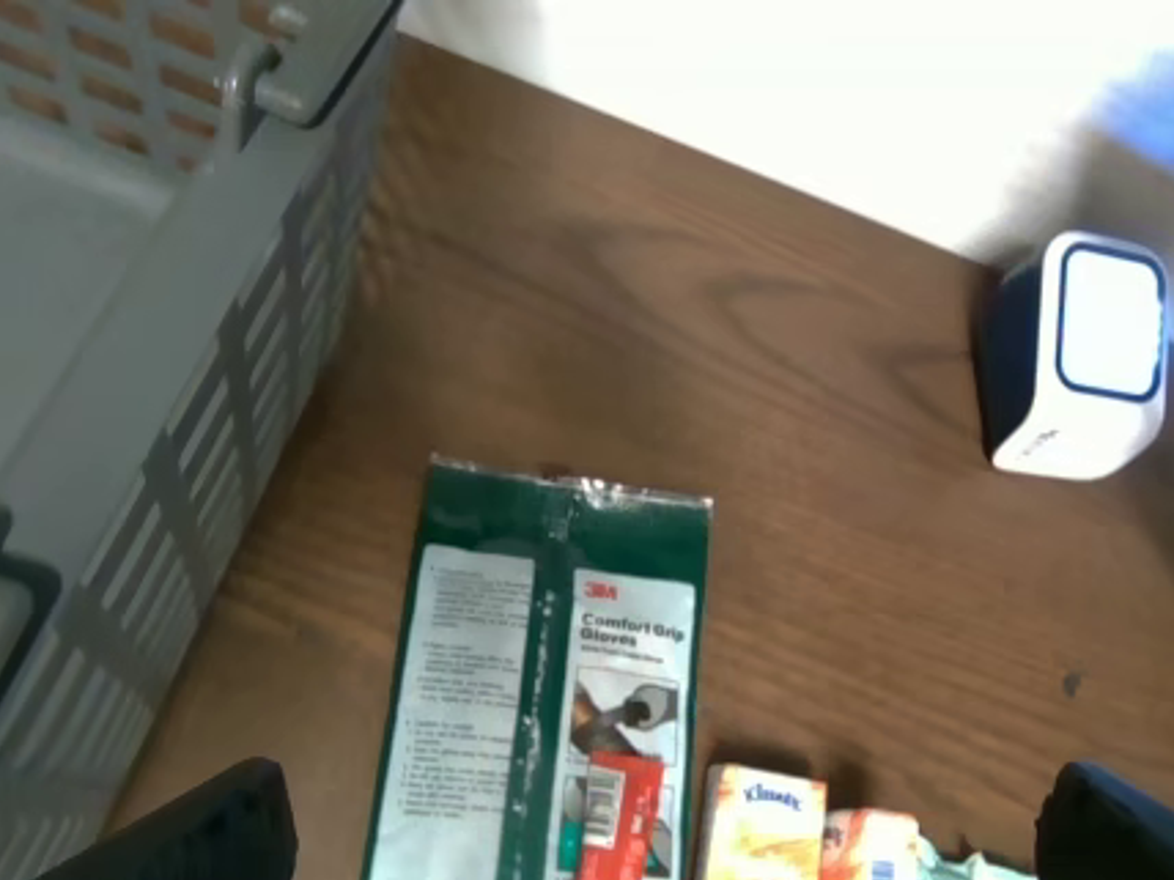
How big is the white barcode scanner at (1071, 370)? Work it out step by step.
Physical size ≈ 14.1 cm
Edges: (1071, 234), (1071, 478)
Size in the image = 478 − 234 = 244 px
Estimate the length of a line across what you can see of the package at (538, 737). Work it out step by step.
Physical size ≈ 13.3 cm
Edges: (389, 723), (690, 753)
Size in the image = √((690 − 389)² + (753 − 723)²) = 302 px
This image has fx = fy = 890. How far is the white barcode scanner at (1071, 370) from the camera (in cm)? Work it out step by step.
Distance from the camera = focal length × physical size ÷ size in the image = 890 × 14.1 ÷ 244 = 51.4 cm
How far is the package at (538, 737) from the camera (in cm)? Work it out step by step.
Distance from the camera = focal length × physical size ÷ size in the image = 890 × 13.3 ÷ 302 = 39.2 cm
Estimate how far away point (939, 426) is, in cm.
53.3
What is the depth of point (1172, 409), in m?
0.598
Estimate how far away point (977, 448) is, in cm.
53.6
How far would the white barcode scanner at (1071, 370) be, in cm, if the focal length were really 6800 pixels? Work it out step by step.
Distance from the camera = focal length × physical size ÷ size in the image = 6800 × 14.1 ÷ 244 = 393.0 cm
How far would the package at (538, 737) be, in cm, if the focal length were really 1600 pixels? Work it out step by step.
Distance from the camera = focal length × physical size ÷ size in the image = 1600 × 13.3 ÷ 302 = 70.5 cm
